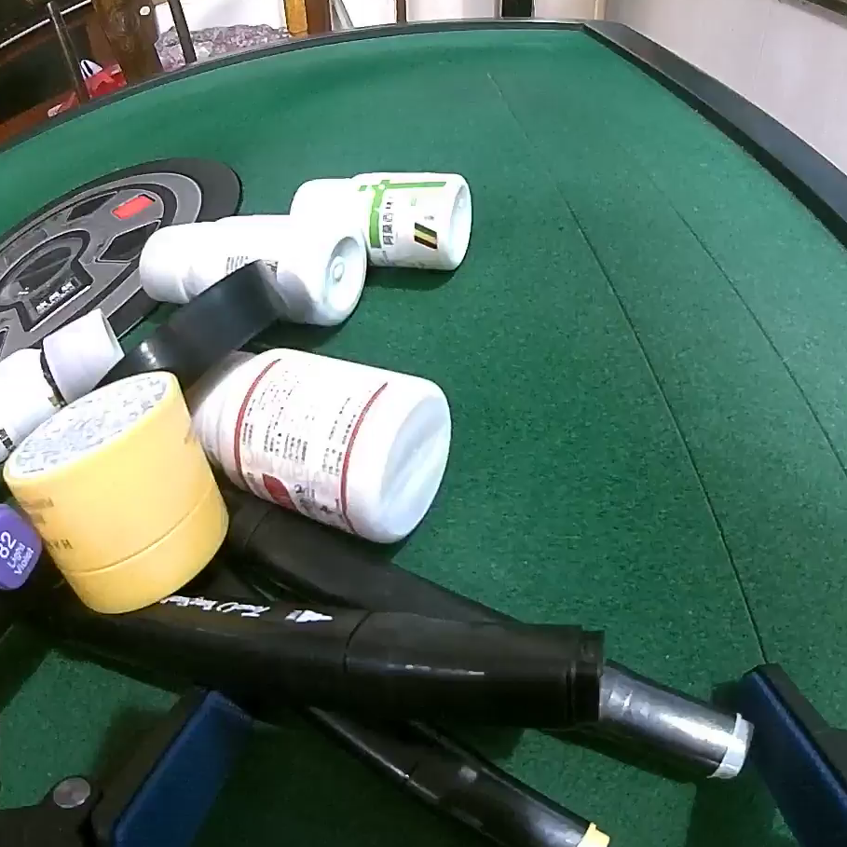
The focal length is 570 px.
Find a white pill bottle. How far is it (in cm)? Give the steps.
Location: (329, 439)
Endpoints: (300, 513), (339, 358)
Size in pixels = √((339 − 300)² + (513 − 358)²) = 160 px
True size ≈ 3.4 cm
Distance = focal length × true size ÷ size in pixels = 570 × 3.4 ÷ 160 = 12.1 cm
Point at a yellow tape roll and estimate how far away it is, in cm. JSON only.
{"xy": [125, 496], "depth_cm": 8.4}
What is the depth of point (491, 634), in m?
0.092
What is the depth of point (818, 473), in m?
0.143
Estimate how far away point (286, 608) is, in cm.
9.8
